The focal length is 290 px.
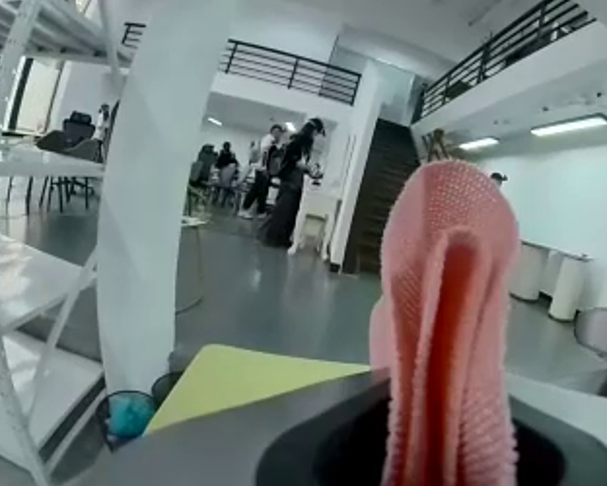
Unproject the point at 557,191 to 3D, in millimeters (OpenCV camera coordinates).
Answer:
(3113, -638, 2711)

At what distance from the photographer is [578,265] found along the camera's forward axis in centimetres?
211.1

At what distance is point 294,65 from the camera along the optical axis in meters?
5.48

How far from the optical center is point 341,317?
6.829 feet

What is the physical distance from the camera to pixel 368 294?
2553mm

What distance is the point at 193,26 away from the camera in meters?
0.91

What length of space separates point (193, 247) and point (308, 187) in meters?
1.41

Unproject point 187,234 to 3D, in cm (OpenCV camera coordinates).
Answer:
(-127.6, -8.5, 342.5)

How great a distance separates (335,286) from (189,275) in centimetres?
118.2

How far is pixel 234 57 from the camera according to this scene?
5.54 m

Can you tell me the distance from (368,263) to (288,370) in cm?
247.3

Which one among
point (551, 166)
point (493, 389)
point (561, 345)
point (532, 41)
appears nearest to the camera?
point (493, 389)

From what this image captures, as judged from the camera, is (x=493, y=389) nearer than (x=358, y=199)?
Yes

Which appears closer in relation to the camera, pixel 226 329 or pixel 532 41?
pixel 226 329

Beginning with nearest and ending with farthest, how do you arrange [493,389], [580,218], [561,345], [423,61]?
[493,389], [561,345], [580,218], [423,61]

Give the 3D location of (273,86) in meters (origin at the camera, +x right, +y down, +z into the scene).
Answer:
(-0.746, -3.007, 5.589)

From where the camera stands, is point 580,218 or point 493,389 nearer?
point 493,389

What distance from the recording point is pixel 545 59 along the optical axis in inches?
71.30

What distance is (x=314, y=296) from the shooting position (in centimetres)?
239.5

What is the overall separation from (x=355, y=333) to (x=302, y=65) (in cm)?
551.5

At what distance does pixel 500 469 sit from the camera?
54 millimetres

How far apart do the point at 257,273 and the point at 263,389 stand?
204.9cm

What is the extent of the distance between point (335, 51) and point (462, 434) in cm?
668.9
